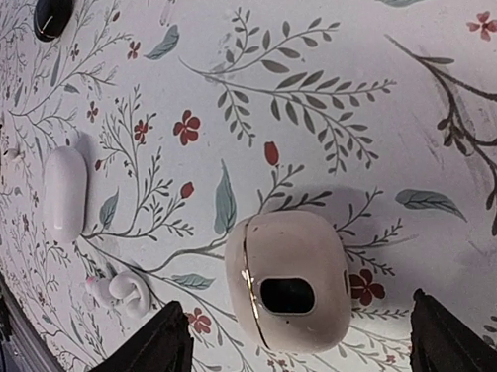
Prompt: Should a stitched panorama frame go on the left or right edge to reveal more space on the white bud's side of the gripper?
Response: left

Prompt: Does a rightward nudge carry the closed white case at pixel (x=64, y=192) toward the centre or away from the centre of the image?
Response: toward the centre

